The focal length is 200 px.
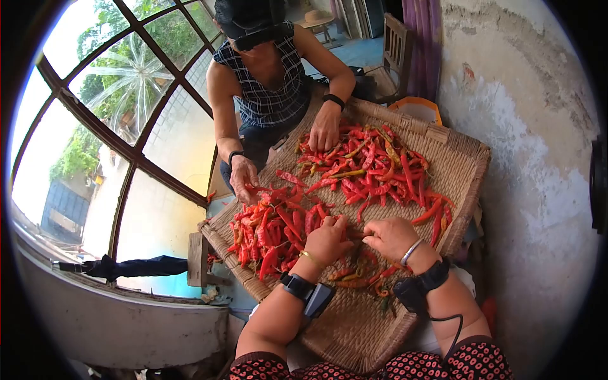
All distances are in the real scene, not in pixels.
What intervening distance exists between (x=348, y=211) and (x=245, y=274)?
0.302m

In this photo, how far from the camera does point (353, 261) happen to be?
423 millimetres

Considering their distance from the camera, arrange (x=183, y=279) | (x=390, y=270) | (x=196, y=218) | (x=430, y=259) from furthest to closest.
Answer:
(x=196, y=218) > (x=183, y=279) > (x=390, y=270) > (x=430, y=259)

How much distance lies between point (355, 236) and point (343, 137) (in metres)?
0.275

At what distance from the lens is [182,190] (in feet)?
3.264

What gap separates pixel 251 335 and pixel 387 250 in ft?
0.918

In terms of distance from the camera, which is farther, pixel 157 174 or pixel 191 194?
pixel 191 194

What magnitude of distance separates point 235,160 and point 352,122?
1.180ft

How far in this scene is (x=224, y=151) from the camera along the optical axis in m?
0.559

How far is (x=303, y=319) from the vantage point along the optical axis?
31.0cm

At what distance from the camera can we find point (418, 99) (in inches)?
26.24

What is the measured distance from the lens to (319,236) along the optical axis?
0.386 meters

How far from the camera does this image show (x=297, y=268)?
0.342m

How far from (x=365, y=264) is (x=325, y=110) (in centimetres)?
40.8

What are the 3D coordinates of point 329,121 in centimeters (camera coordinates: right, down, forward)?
(5.6, -16.8, 49.7)

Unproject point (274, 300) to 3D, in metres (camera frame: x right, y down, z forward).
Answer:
(-0.060, 0.206, 0.299)

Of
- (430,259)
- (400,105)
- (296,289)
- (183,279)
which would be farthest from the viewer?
(183,279)

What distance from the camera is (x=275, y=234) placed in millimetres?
440

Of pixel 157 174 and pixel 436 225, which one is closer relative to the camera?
pixel 436 225

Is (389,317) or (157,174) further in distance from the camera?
(157,174)

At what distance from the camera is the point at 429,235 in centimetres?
39.9

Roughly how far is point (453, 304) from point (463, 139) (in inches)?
14.29

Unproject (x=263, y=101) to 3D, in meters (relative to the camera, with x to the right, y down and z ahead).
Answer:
(-0.157, -0.295, 0.631)
